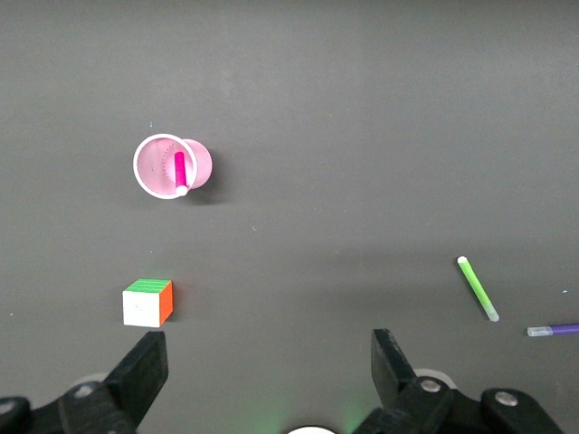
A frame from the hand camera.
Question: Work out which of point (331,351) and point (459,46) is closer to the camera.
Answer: point (459,46)

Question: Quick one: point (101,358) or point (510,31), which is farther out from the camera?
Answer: point (101,358)

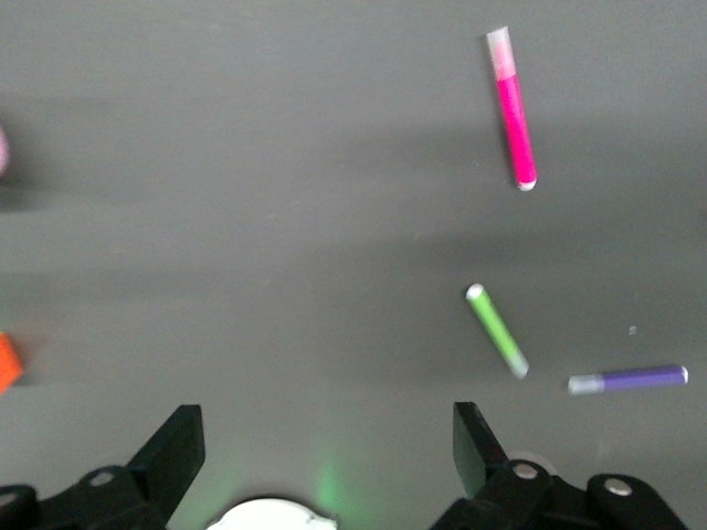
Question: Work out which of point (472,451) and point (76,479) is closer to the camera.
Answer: point (472,451)

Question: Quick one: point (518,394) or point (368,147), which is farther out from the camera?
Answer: point (518,394)

